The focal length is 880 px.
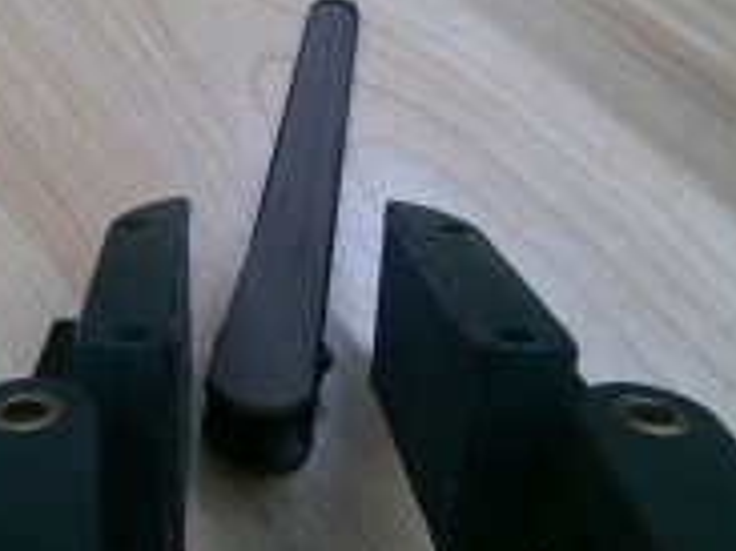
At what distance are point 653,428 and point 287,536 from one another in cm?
4.6

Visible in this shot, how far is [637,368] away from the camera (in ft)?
0.38

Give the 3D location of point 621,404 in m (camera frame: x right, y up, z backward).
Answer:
(0.019, -0.010, -0.073)

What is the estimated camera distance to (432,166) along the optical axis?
0.425 ft

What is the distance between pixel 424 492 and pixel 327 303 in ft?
0.11

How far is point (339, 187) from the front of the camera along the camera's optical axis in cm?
12.4

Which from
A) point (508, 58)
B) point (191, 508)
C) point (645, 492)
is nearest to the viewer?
point (645, 492)

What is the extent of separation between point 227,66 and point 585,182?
5.6cm

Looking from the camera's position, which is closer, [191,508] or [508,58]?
[191,508]

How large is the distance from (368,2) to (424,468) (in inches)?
3.49

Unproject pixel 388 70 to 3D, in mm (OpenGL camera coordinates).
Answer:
(3, 32, -138)

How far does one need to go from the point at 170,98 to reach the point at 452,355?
74 mm

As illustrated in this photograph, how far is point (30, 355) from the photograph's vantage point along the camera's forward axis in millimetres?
107

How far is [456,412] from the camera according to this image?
0.08m

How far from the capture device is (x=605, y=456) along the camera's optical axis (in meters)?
0.07

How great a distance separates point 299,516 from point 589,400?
0.139ft

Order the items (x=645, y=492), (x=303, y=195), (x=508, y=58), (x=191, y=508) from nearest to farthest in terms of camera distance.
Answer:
1. (x=645, y=492)
2. (x=191, y=508)
3. (x=303, y=195)
4. (x=508, y=58)

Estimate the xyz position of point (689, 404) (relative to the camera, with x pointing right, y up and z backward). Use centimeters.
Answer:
(2.5, -1.0, -7.4)

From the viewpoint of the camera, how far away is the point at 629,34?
14.7 cm

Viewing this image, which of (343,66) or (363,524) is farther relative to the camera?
(343,66)

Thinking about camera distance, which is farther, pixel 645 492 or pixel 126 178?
pixel 126 178

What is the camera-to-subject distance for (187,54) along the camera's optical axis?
0.14 metres

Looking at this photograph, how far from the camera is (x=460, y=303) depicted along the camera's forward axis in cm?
7.9
